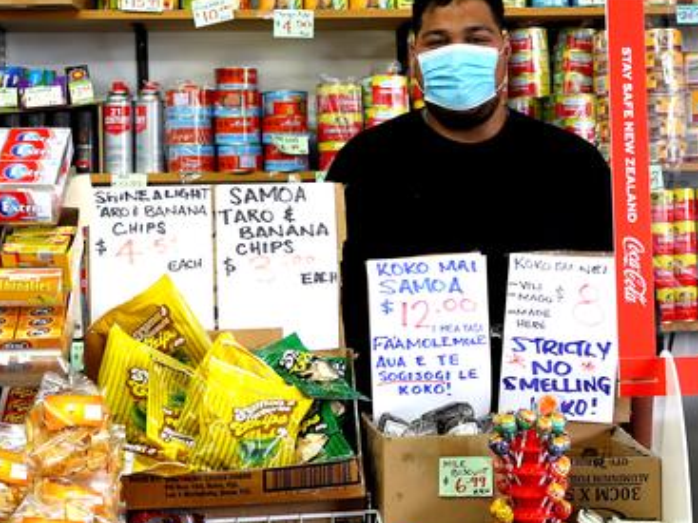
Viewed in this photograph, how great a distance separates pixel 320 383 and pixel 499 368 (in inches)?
15.4

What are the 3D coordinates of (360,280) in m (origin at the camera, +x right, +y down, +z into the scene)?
(0.02, 0.04, 2.70)

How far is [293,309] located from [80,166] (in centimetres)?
221

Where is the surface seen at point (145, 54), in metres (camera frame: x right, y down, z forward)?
(-0.76, -0.77, 4.67)

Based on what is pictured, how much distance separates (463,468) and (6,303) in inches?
31.6

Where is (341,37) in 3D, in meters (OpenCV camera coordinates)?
(-0.03, -0.85, 4.77)

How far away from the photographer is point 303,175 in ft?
14.4

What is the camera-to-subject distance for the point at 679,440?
1.98m

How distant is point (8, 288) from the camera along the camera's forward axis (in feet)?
6.94

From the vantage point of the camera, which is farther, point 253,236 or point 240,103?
point 240,103

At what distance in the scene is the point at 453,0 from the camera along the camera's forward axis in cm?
300

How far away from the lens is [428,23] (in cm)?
300

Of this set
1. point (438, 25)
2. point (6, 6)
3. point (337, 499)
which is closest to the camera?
point (337, 499)

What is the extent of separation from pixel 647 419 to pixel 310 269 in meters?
0.64

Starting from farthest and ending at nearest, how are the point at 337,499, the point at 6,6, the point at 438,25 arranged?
the point at 6,6 > the point at 438,25 > the point at 337,499

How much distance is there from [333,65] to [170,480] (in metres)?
3.04

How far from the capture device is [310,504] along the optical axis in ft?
6.74

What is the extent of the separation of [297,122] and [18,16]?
101 cm

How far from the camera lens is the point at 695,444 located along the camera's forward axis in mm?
3418

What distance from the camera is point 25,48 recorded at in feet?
15.4

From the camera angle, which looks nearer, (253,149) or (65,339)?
(65,339)

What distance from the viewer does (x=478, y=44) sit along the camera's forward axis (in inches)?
116
